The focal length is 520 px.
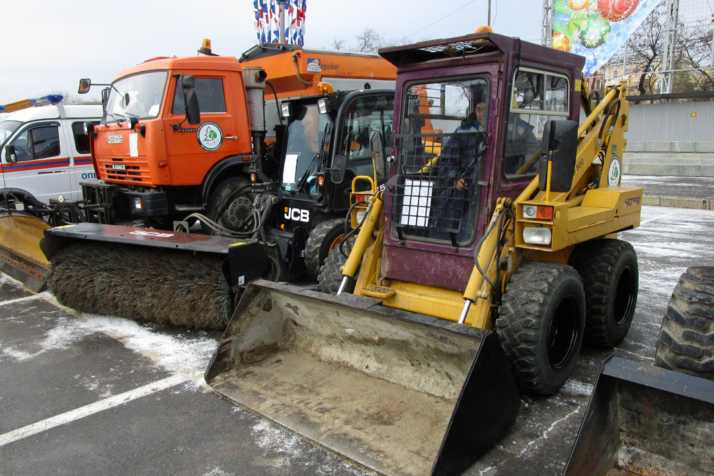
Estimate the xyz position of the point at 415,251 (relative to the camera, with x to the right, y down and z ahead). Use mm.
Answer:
(431, 100, 3824)

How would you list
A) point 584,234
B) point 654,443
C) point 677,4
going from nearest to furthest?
point 654,443, point 584,234, point 677,4

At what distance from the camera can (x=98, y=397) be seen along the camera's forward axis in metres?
3.76

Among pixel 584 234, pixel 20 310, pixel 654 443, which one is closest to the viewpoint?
pixel 654 443

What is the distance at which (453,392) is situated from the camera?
315cm

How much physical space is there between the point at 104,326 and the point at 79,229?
108 centimetres

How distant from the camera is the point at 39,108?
32.6 ft

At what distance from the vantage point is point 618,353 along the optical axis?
4359 millimetres

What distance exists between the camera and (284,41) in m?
17.9

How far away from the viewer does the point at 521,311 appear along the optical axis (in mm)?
3235

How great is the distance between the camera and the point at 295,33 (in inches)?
732

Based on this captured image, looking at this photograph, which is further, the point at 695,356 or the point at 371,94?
the point at 371,94

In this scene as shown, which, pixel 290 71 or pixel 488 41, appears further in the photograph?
pixel 290 71

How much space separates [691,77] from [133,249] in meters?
26.8

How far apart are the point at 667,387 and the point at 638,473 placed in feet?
1.53

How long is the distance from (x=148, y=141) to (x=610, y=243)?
5750 mm

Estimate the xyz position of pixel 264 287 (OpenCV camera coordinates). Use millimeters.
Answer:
(-677, 358, 3764)

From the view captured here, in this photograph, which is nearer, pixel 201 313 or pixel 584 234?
pixel 584 234

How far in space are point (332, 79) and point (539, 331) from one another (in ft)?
18.5

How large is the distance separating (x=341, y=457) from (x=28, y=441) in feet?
6.50

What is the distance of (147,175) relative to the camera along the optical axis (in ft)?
23.3

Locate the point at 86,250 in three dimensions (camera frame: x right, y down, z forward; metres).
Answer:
(-2.79, 0.13, 5.30)

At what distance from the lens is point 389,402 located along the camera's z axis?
3256mm
